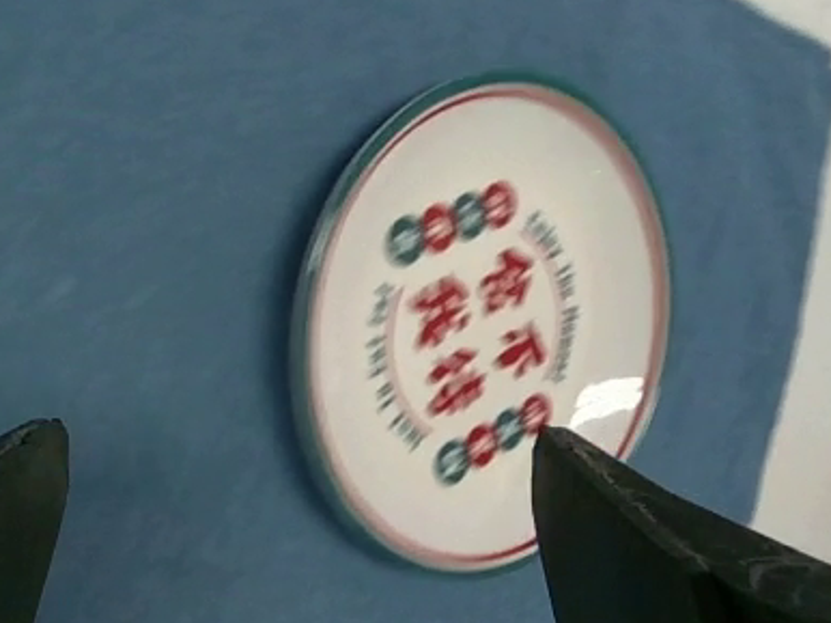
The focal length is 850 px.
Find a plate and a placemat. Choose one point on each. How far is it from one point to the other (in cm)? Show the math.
Plate: at (483, 296), depth ~ 34.9 cm
Placemat: at (119, 46), depth ~ 25.7 cm
Offset across the image ~ 14.6 cm
Depth offset = 34.9 - 25.7 = 9.2 cm
Total distance = sqrt(offset across the image**2 + depth offset**2) = sqrt(14.6**2 + 9.2**2) = 17.3 cm
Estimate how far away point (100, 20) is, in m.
0.253
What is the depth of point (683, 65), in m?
0.400
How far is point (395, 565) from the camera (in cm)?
34.7
